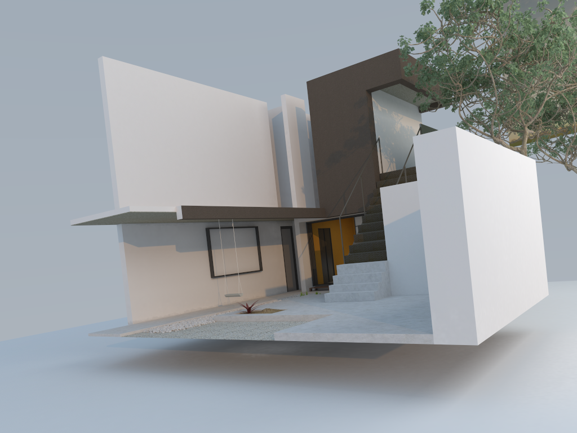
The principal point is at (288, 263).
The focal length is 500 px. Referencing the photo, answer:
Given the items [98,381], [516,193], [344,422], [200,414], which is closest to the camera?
[344,422]

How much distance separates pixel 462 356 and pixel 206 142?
8523 millimetres

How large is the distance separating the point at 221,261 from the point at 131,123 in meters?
4.01

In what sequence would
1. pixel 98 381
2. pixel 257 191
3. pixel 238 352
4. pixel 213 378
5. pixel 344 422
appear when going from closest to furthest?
pixel 344 422 < pixel 213 378 < pixel 98 381 < pixel 238 352 < pixel 257 191

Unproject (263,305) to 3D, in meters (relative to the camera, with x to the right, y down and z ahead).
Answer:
(-0.55, 0.94, 11.09)

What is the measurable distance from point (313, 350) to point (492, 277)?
4.10 meters

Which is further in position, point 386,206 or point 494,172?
point 386,206

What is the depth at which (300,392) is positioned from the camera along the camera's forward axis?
21.6 ft

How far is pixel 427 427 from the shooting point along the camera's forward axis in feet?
16.0

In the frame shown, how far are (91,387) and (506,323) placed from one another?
21.2ft

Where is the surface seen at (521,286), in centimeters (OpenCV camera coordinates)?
(334, 32, 714)

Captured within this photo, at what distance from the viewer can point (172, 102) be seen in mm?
12137

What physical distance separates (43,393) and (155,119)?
659 cm

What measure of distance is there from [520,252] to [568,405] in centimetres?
278

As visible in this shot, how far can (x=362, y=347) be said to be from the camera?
9.13 metres

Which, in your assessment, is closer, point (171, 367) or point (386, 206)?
point (171, 367)

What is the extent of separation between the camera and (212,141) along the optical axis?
43.1ft

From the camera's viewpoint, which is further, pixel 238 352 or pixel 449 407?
pixel 238 352

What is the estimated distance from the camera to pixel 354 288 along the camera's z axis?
401 inches

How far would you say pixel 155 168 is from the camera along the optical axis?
11.6m

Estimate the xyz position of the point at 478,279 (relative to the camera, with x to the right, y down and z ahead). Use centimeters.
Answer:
(211, 18, 553)

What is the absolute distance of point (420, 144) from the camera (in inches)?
219

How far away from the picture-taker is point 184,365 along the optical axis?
9192 mm
